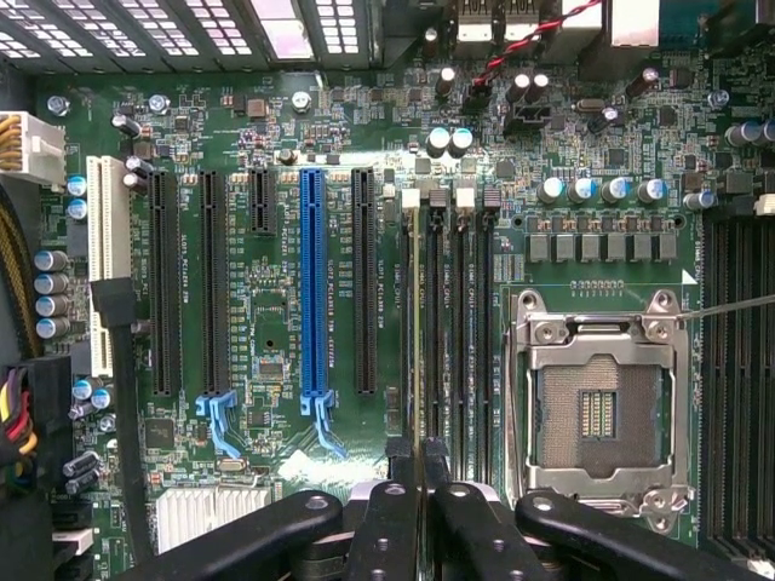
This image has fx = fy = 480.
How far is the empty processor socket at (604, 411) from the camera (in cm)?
19.9
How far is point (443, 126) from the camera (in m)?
0.195
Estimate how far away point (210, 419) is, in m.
0.199
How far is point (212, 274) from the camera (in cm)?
19.6
